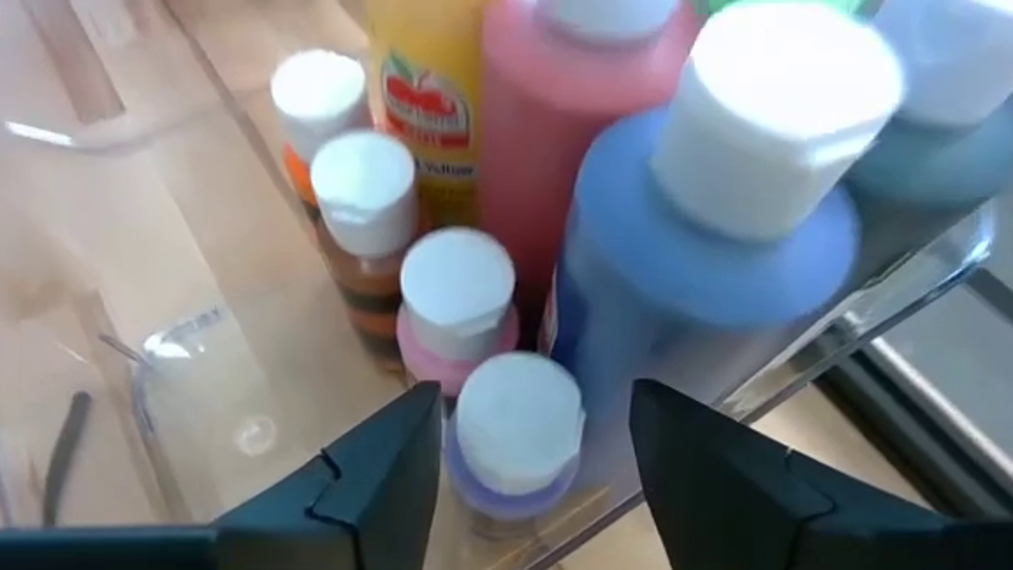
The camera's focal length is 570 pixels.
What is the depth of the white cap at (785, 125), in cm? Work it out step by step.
Physical size ≈ 2.5 cm
Opposite edges: (684, 69), (851, 162)
Size in the image = √((851 − 684)² + (162 − 69)²) = 191 px
Distance from the camera = focal length × physical size ÷ size in the image = 570 × 2.5 ÷ 191 = 7.5 cm
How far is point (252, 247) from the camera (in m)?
0.25
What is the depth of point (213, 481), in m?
0.21
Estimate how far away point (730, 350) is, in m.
0.10
